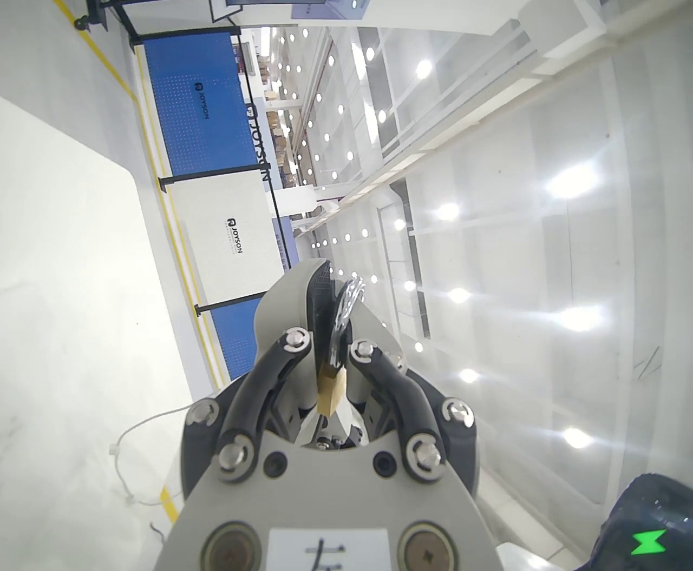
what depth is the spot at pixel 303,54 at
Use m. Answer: 7.09
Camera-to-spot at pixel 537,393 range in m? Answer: 4.59
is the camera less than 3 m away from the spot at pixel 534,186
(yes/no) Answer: No.
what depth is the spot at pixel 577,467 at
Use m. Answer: 4.19
